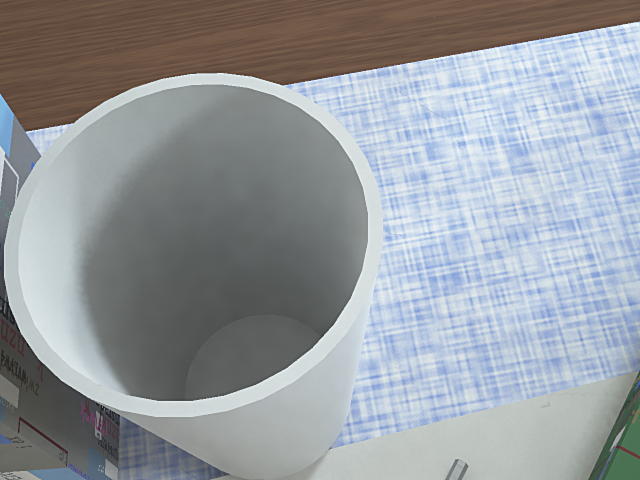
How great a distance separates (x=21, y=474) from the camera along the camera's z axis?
0.787 feet

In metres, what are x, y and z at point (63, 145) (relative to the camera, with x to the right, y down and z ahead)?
(-0.055, -0.020, 0.198)

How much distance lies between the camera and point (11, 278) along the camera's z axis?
0.607 feet

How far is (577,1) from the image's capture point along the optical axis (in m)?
1.271

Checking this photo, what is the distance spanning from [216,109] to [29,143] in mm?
52

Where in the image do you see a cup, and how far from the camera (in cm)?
(203,267), 26.3 cm

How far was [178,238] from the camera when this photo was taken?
0.247 metres

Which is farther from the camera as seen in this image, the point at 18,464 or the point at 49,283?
the point at 18,464

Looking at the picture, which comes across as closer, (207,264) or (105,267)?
(105,267)

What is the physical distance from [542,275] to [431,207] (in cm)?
4.3

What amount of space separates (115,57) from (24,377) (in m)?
1.138

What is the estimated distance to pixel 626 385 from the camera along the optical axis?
279 millimetres

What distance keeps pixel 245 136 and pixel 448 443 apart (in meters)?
0.117

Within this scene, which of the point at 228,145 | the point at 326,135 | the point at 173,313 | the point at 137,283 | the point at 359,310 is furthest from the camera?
the point at 173,313

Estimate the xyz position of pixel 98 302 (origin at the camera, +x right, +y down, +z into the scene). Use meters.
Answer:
(-0.054, 0.015, 0.225)

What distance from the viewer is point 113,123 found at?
0.671 ft

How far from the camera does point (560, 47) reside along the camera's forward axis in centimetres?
33.7

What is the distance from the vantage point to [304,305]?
280mm
